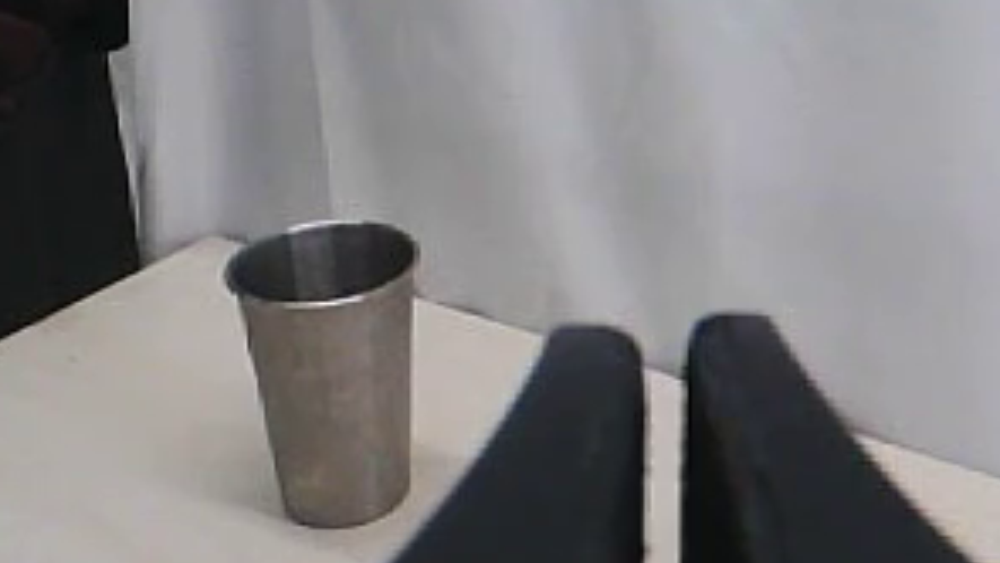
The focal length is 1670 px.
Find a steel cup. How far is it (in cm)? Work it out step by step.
Pixel: (327, 367)
Edge pixels: (320, 222), (320, 527)
Size in the image = 527 - 222 = 305 px
Physical size: about 15.0 cm
Depth = focal length * physical size / size in the image = 1670 * 15.0 / 305 = 82.1 cm
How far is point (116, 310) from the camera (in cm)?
101.2
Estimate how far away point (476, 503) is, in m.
0.089
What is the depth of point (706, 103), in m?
0.865
